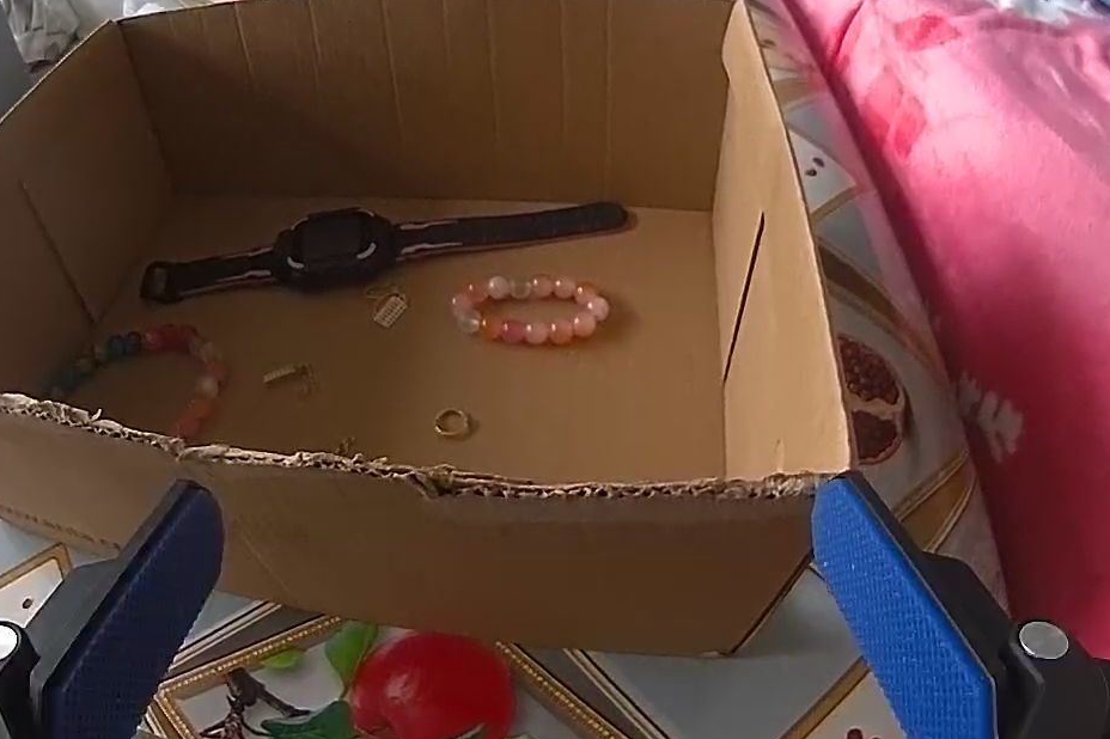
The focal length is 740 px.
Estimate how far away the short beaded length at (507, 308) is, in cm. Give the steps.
Actual size ≈ 6.6 cm
Opposite edges: (451, 306), (610, 312)
Size in pixels = √((610 - 451)² + (312 - 306)²) = 159 px
Distance from the camera = focal length · actual size / size in pixels = 740 · 6.6 / 159 = 30.7 cm
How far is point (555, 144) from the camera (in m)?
0.338
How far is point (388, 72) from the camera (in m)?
0.323
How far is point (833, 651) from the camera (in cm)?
20.0
